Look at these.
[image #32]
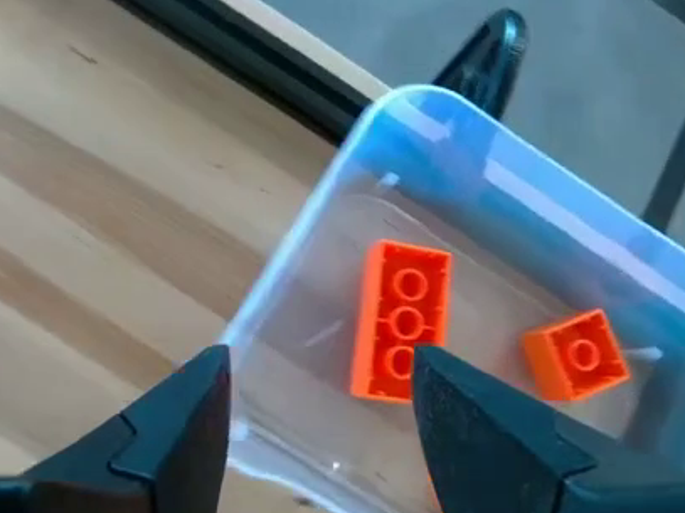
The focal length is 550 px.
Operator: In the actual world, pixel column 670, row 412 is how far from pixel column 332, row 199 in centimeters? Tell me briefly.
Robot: Roughly 18.7 cm in a straight line.
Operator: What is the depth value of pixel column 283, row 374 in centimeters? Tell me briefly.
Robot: Roughly 23.8 cm from the viewpoint.
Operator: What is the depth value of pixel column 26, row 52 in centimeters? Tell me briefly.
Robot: Somewhere near 23.4 cm.
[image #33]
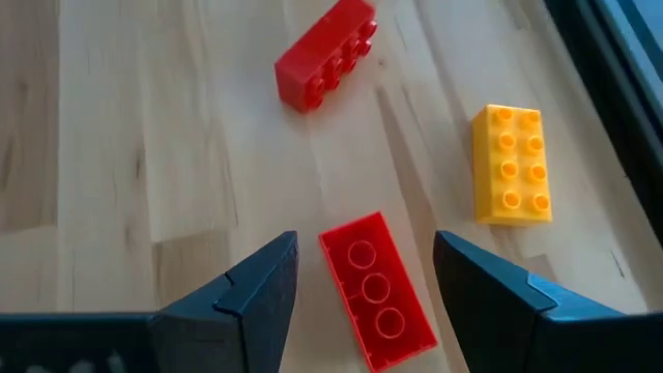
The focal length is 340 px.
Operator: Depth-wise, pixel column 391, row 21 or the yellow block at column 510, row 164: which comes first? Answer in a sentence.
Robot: The yellow block at column 510, row 164 is closer.
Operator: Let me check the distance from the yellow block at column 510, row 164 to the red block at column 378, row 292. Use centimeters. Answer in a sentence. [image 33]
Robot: My estimate is 9.6 cm.
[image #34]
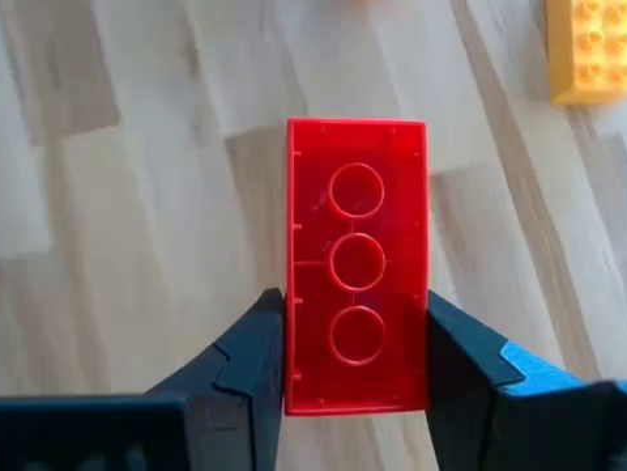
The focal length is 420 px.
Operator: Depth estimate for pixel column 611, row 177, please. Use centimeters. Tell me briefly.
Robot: 22.7 cm or so.
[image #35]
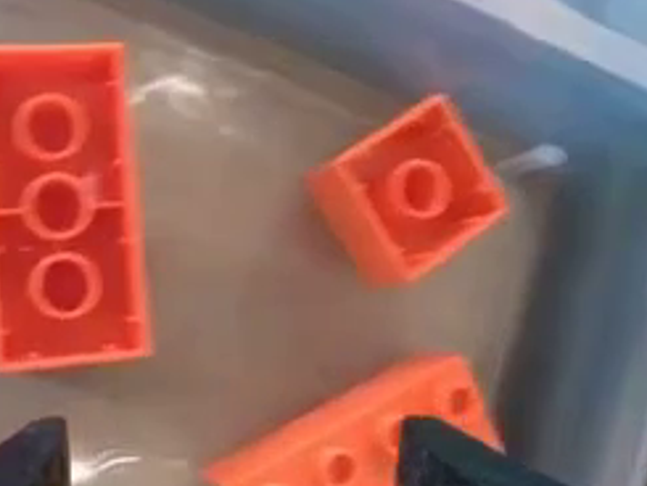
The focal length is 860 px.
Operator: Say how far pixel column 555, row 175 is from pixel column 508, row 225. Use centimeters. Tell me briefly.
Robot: Around 1.7 cm, point to point.
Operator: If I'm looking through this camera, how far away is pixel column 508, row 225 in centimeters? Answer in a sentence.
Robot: I'd say 23.9 cm.
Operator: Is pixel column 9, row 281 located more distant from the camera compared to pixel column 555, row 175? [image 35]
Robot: no
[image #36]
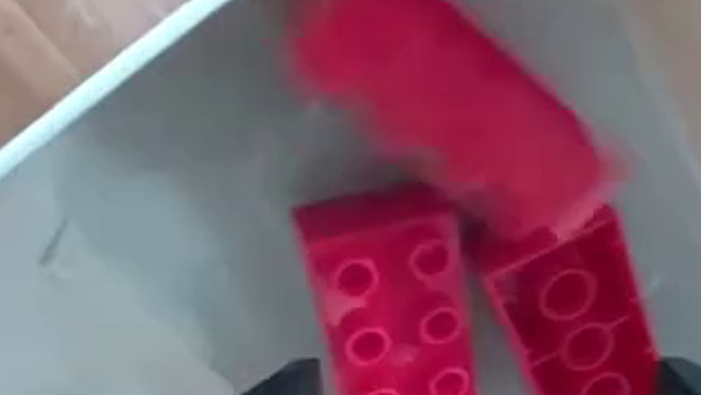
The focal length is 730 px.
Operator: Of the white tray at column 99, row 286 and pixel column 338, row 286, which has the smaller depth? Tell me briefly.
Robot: Closer: pixel column 338, row 286
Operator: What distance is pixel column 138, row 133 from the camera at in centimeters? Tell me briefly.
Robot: 15.6 cm from the camera.
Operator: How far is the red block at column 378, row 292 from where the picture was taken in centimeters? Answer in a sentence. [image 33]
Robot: It's 15.2 cm away.
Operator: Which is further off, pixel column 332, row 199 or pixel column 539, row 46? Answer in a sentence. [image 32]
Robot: Pixel column 539, row 46 is deeper.
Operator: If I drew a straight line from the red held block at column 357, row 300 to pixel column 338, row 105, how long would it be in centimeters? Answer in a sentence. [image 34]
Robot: My estimate is 14.5 cm.
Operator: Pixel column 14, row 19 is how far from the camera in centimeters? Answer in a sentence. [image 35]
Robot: Pixel column 14, row 19 sits about 19.0 cm away.
